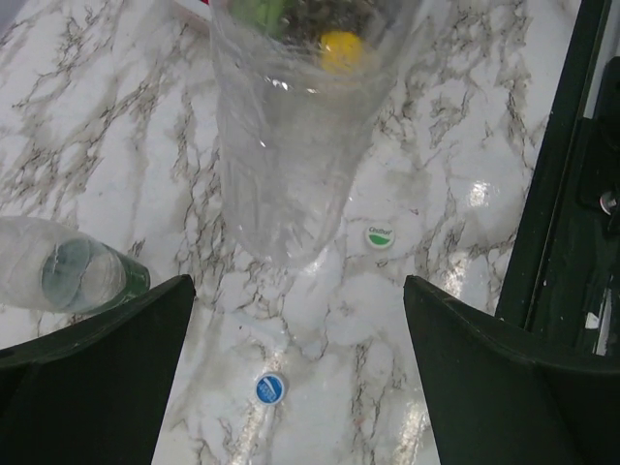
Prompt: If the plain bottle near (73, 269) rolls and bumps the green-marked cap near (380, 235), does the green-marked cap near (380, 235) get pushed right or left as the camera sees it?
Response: right

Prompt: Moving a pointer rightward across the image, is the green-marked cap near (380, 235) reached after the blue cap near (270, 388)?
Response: yes

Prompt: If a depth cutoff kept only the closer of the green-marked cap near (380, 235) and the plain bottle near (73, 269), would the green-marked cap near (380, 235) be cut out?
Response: yes

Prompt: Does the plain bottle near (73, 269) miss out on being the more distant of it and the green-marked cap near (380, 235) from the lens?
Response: yes

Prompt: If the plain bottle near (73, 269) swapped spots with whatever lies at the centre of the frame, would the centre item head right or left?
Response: left

